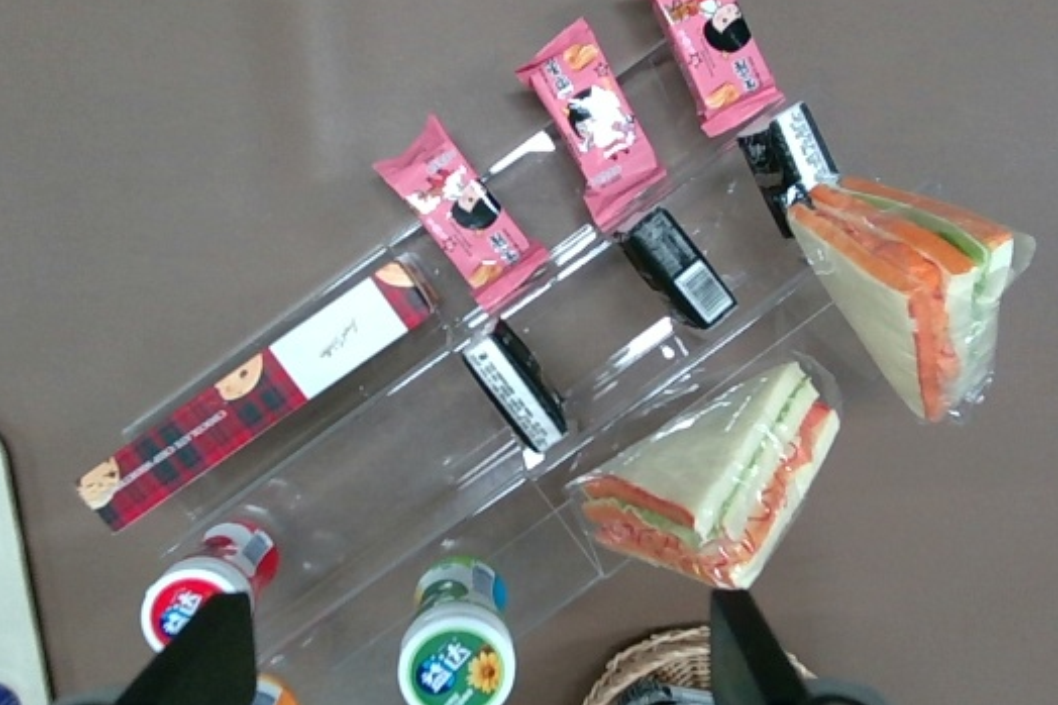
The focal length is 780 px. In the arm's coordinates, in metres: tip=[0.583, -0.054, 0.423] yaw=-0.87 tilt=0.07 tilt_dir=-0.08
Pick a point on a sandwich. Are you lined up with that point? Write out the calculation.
Sandwich: pixel (701, 499)
Spot straight below the gripper: (498, 385)
Gap right in the image: about 0.089 m
Gap up in the image: about -0.037 m
Image right, in the arm's axes = (cos(yaw), sin(yaw)) = (cos(-0.87), sin(-0.87)) = (0.645, -0.764)
Image up, in the arm's axes = (-sin(yaw), cos(yaw)) = (0.764, 0.645)
Move = gap right * image right + gap up * image up = 0.089 * (0.645, -0.764) + (-0.037) * (0.764, 0.645) = (0.029, -0.092) m
Target = tip + move = (0.583, -0.054) + (0.029, -0.092) = (0.612, -0.146) m
Length of the move = sqrt(0.029^2 + (-0.092)^2) = 0.096 m
Lined up (within 0.02 m)? 0.096 >= 0.02, so no
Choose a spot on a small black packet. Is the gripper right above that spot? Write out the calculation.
Small black packet: pixel (657, 247)
Spot straight below the gripper: (498, 385)
Gap right in the image: about 0.090 m
Gap up in the image: about 0.076 m
Image right, in the arm's axes = (cos(yaw), sin(yaw)) = (cos(-0.87), sin(-0.87)) = (0.645, -0.764)
Image up, in the arm's axes = (-sin(yaw), cos(yaw)) = (0.764, 0.645)
Move = gap right * image right + gap up * image up = 0.090 * (0.645, -0.764) + 0.076 * (0.764, 0.645) = (0.116, -0.020) m
Target = tip + move = (0.583, -0.054) + (0.116, -0.020) = (0.699, -0.074) m
Length of the move = sqrt(0.116^2 + (-0.020)^2) = 0.118 m
Lined up (within 0.02 m)? 0.118 >= 0.02, so no
